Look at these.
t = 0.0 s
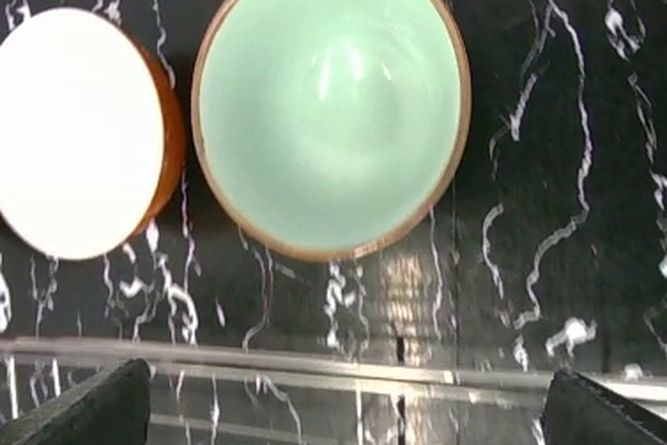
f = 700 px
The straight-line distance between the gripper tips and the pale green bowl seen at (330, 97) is nineteen centimetres.
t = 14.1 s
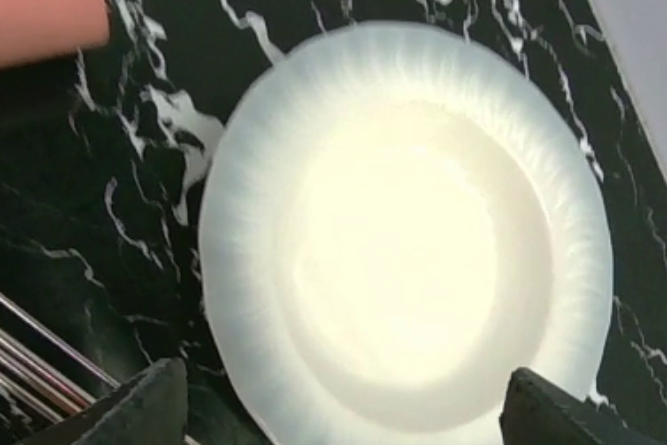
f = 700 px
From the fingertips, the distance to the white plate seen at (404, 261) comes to eighteen centimetres.
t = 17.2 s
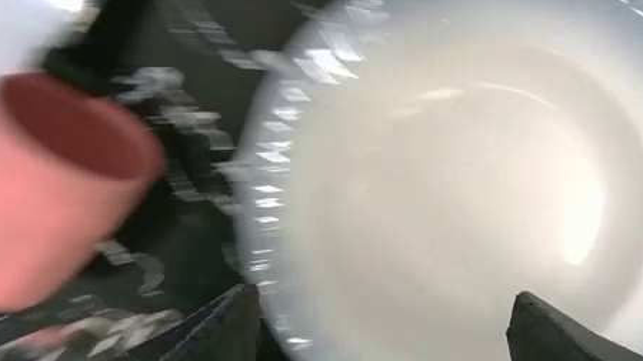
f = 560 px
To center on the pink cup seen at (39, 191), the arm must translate left.
